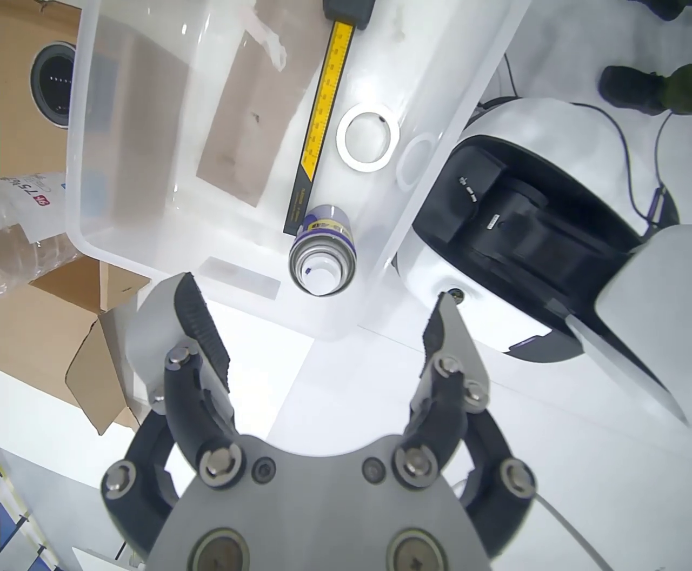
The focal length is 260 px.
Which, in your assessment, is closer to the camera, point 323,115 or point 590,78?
point 323,115

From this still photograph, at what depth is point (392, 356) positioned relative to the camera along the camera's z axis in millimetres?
1155

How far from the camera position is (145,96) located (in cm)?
16.3

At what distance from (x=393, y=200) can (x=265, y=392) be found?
0.285 m

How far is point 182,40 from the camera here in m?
0.174

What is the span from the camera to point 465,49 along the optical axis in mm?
177

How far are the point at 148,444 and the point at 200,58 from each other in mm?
258

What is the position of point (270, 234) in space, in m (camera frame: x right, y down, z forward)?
(-0.055, -0.052, 0.250)

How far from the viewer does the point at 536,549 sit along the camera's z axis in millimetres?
1935

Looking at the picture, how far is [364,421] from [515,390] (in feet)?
2.471

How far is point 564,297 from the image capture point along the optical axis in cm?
62.3

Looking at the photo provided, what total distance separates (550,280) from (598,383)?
1.067m

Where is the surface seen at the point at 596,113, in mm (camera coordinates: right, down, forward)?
(598, -388, 513)

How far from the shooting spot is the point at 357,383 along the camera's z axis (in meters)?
1.214

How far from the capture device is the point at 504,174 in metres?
0.660

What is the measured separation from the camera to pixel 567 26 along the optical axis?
65.8cm

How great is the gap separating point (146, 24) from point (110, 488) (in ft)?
0.749

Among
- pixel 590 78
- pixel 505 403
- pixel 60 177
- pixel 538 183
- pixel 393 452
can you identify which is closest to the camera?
pixel 393 452

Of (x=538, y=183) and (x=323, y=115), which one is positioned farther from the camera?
(x=538, y=183)

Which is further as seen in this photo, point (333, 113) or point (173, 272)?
point (333, 113)

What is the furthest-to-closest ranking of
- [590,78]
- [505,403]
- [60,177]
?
1. [505,403]
2. [590,78]
3. [60,177]

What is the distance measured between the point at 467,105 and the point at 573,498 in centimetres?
278.1

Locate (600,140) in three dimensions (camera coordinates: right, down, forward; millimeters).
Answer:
(598, -322, 512)
